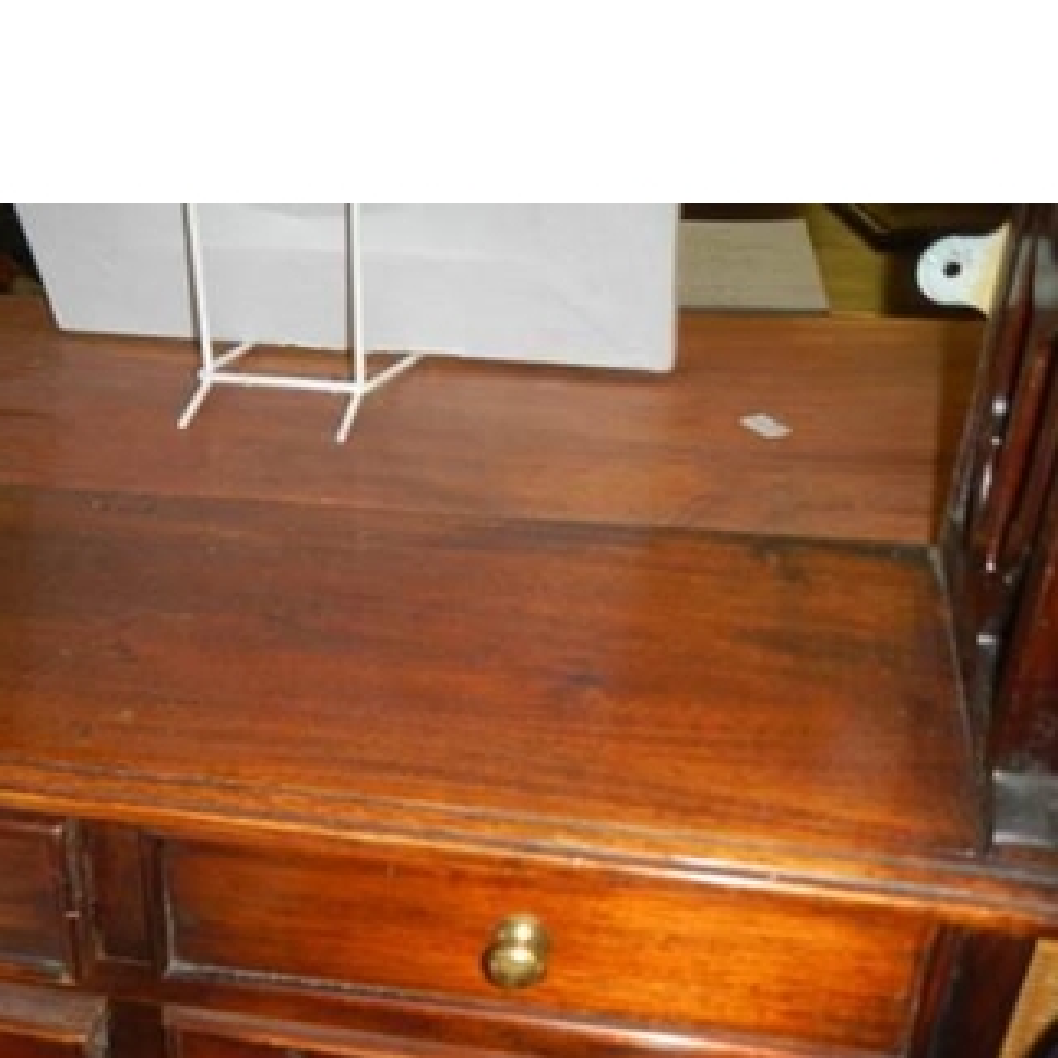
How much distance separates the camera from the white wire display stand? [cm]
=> Roughly 123.3 centimeters.
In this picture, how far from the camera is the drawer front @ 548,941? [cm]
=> The camera is 95.9 centimeters from the drawer front @ 548,941.
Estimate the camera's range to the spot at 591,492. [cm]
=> The depth is 111.0 centimeters.
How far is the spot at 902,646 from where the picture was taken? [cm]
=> The depth is 98.4 centimeters.
